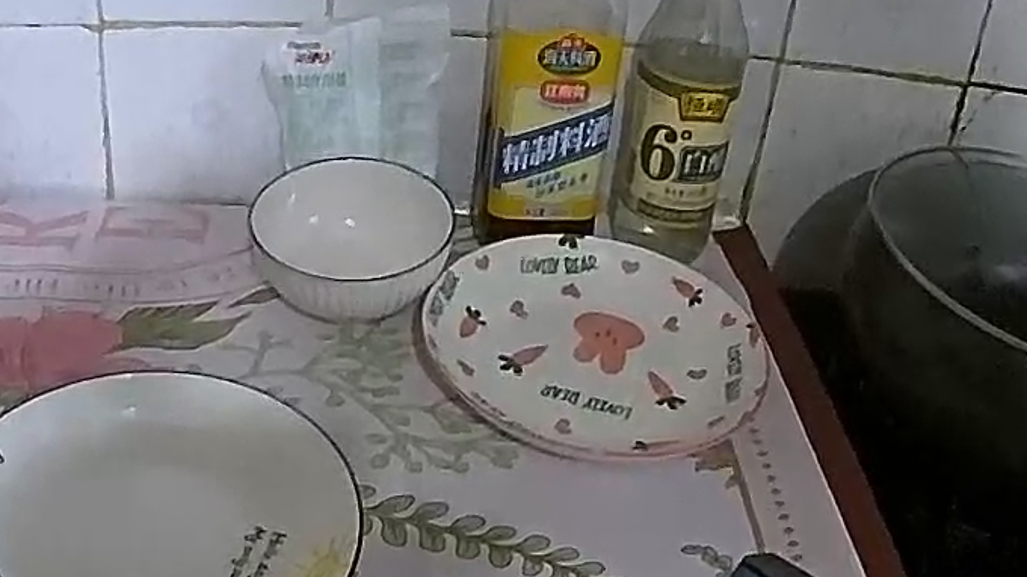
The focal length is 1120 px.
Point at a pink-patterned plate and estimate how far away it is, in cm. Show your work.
Pixel: (601, 349)
Endpoints: (426, 300), (758, 397)
Apparent span = sqrt((758 - 426)^2 + (397 - 300)^2) = 346 px
Physical span ≈ 20.0 cm
Distance from the camera = focal length * physical span / apparent span = 1120 * 20.0 / 346 = 64.7 cm
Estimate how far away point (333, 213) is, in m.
0.694
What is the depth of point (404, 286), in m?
0.626
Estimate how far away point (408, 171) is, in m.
0.693
